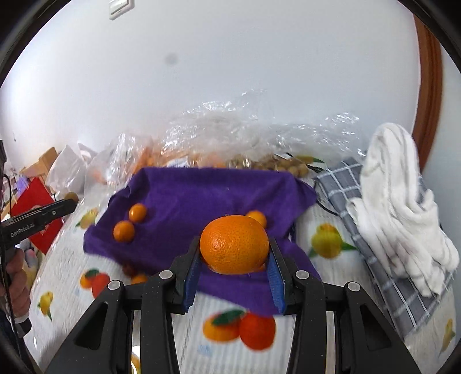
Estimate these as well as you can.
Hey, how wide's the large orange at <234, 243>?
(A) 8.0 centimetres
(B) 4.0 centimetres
(B) 4.0 centimetres
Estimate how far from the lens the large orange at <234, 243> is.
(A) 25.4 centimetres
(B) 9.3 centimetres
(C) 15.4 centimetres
(B) 9.3 centimetres
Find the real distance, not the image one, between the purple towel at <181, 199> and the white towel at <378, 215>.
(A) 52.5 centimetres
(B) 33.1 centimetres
(B) 33.1 centimetres
